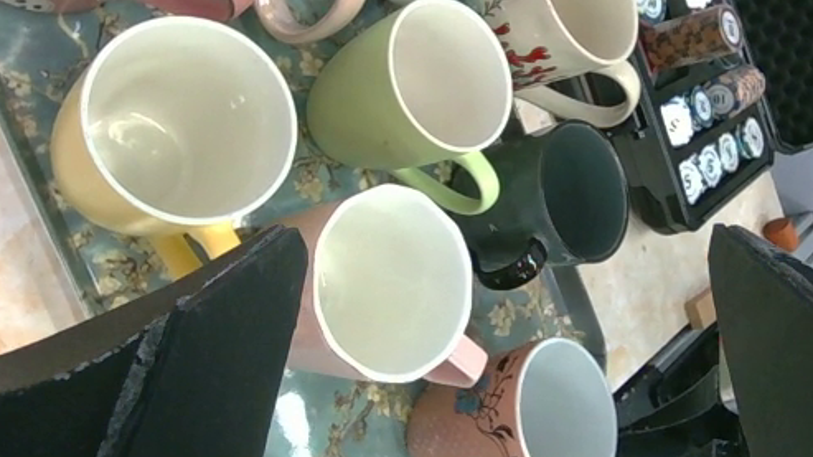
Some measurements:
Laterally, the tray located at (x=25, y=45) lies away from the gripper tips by nine inches to the left.
